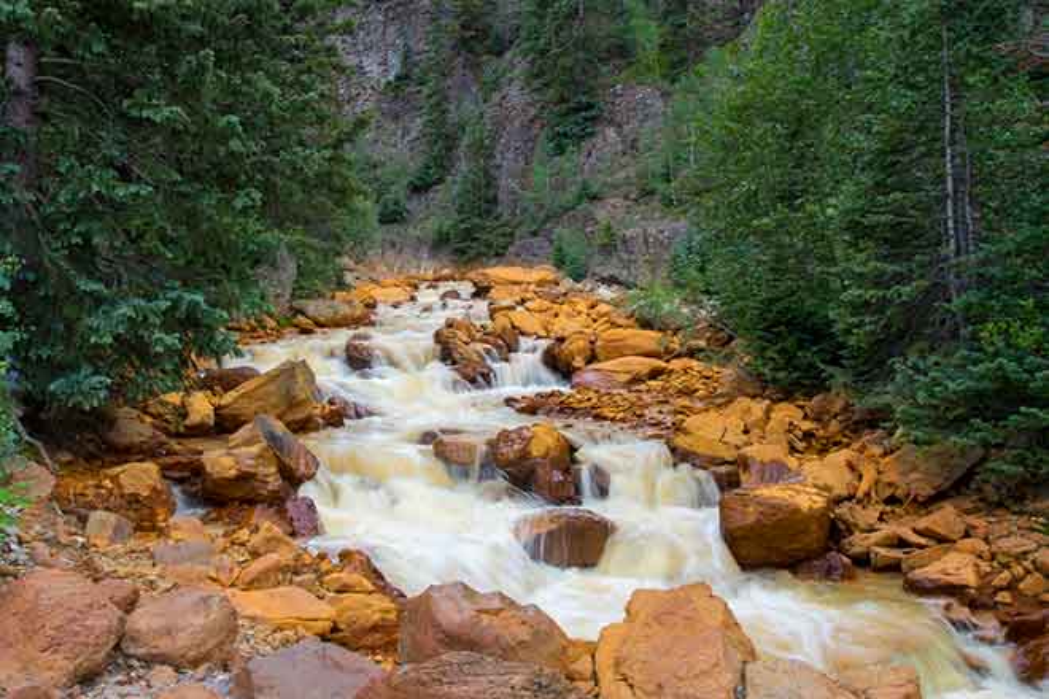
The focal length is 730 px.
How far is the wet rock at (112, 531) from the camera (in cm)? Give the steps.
Edges: (83, 529), (133, 529)
Actual size ~ 38.3 cm
Size in the image = 133 - 83 = 50 px
Depth = focal length * actual size / size in the image = 730 * 38.3 / 50 = 559.2 cm
